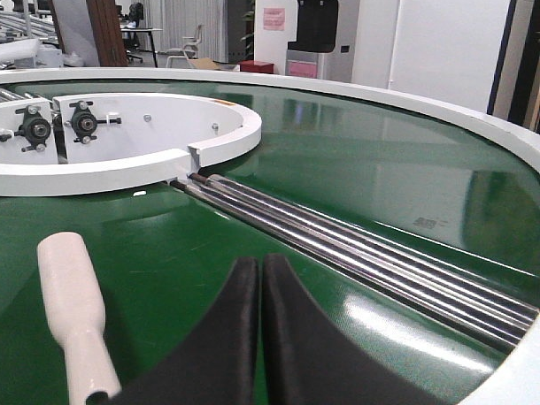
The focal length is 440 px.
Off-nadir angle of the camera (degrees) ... 66 degrees
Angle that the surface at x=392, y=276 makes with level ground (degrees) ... 1 degree
